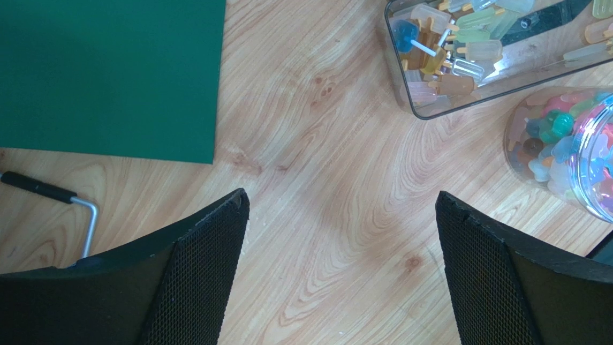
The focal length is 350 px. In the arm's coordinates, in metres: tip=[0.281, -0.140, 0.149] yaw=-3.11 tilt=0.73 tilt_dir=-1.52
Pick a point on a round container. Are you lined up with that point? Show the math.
Round container: pixel (591, 136)
Where the gripper would land, going straight down: (345, 153)
Offset right in the picture ≈ 0.141 m
Offset up in the picture ≈ 0.024 m
Picture right, in the arm's axes = (cos(yaw), sin(yaw)) = (cos(-3.11), sin(-3.11)) = (-1.000, -0.032)
Picture up, in the arm's axes = (-sin(yaw), cos(yaw)) = (0.032, -1.000)
Move = offset right * picture right + offset up * picture up = 0.141 * (-1.000, -0.032) + 0.024 * (0.032, -1.000) = (-0.140, -0.029) m
New position = tip + move = (0.281, -0.140) + (-0.140, -0.029) = (0.141, -0.169) m
Distance to move = sqrt((-0.140)^2 + (-0.029)^2) = 0.143 m
Lined up (within 0.02 m)? 0.143 >= 0.02, so no
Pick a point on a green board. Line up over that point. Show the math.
Green board: pixel (111, 22)
Where the gripper would land, going straight down: (345, 153)
Offset right in the picture ≈ -0.173 m
Offset up in the picture ≈ 0.099 m
Picture right, in the arm's axes = (cos(yaw), sin(yaw)) = (cos(-3.11), sin(-3.11)) = (-1.000, -0.032)
Picture up, in the arm's axes = (-sin(yaw), cos(yaw)) = (0.032, -1.000)
Move = offset right * picture right + offset up * picture up = -0.173 * (-1.000, -0.032) + 0.099 * (0.032, -1.000) = (0.176, -0.093) m
New position = tip + move = (0.281, -0.140) + (0.176, -0.093) = (0.457, -0.233) m
Distance to move = sqrt(0.176^2 + (-0.093)^2) = 0.199 m
Lined up before the move (within 0.02 m)? 0.199 >= 0.02, so no
